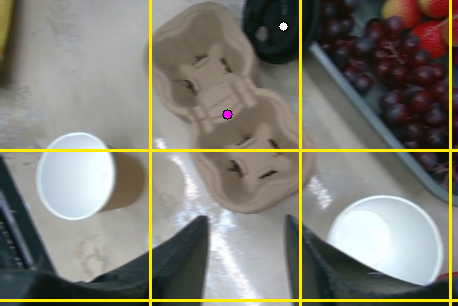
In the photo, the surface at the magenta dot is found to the left of the gripper.
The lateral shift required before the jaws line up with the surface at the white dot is 3.4 cm to the right.
